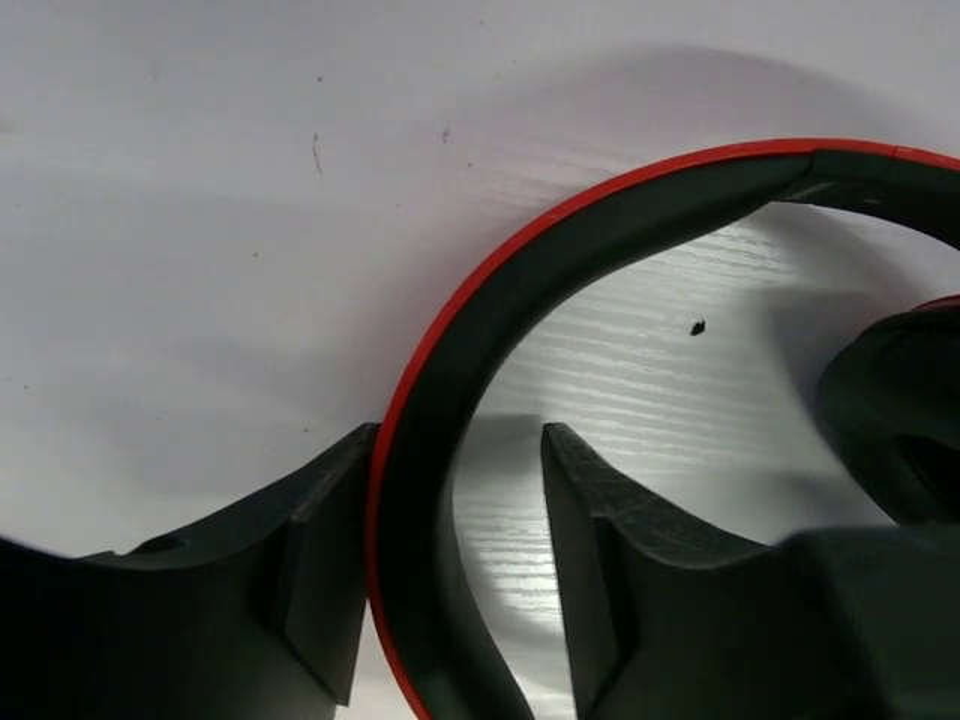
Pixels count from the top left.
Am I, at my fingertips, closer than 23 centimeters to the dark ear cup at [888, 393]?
Yes.
